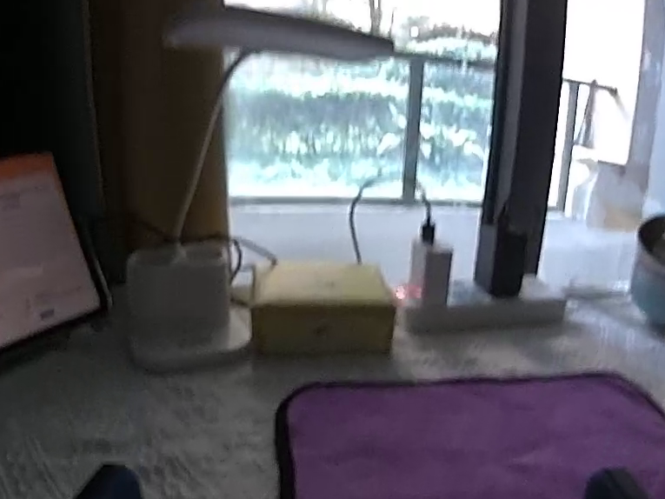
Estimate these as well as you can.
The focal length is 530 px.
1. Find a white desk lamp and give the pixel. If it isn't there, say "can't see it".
(187,309)
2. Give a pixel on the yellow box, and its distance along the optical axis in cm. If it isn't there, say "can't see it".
(322,309), 42.8 cm
